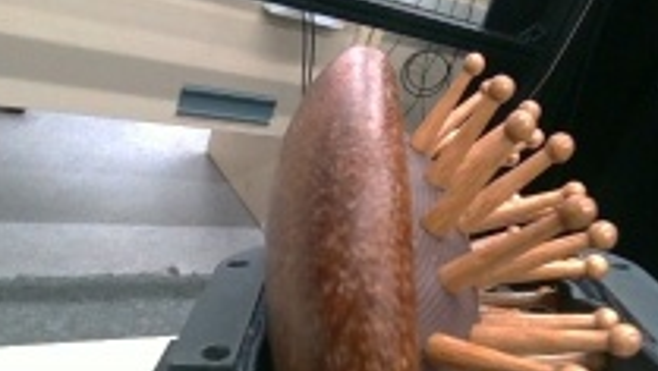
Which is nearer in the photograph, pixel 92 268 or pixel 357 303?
pixel 357 303

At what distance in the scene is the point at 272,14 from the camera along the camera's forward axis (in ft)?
4.560

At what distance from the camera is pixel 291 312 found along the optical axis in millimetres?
77

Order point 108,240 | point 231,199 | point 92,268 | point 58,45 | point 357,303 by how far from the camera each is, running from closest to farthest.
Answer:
point 357,303, point 58,45, point 92,268, point 108,240, point 231,199

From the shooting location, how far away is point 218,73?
1.416m

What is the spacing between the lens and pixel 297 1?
3.416 feet

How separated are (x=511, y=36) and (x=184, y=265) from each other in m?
0.866

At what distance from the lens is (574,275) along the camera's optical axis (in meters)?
0.101

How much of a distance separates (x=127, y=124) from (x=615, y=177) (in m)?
1.432

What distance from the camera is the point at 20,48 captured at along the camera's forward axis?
4.022 ft

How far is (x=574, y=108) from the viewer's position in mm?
1357

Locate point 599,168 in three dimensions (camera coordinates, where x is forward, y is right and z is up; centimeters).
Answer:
(144.3, 57.5, 3.6)

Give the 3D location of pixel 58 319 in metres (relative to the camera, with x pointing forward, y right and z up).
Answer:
(1.290, -0.513, -0.255)

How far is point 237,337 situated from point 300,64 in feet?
4.682

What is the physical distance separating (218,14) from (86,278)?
1.963ft

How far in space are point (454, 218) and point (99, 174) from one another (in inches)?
71.91

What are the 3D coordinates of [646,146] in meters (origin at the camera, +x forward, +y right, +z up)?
(1.343, 0.629, 0.077)

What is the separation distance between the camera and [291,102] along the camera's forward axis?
5.028 feet

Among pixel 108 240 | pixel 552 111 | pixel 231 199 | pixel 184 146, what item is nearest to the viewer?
pixel 552 111

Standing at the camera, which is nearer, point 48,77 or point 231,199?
point 48,77

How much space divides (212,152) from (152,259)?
2.056 feet

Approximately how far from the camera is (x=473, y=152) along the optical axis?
108 millimetres

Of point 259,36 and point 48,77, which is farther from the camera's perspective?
point 259,36
